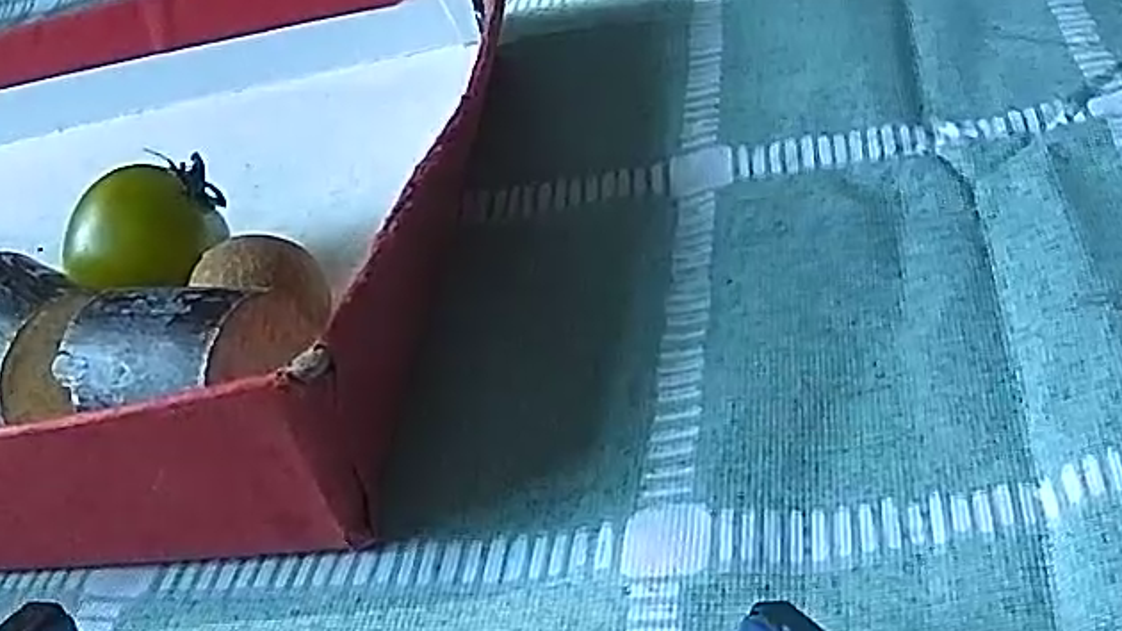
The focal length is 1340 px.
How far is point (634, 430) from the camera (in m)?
0.215
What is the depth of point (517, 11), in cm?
37.5
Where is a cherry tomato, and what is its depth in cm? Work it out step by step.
Position in the image: (141, 225)
Edge pixels: (68, 227), (225, 220)
Size in pixels = √((225 - 68)² + (227 - 220)²) = 157 px
Physical size ≈ 3.2 cm
Depth = focal length · physical size / size in pixels = 1340 · 3.2 / 157 = 27.3 cm
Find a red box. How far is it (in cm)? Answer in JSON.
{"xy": [280, 458], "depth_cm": 19.9}
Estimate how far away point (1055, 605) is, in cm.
15.7
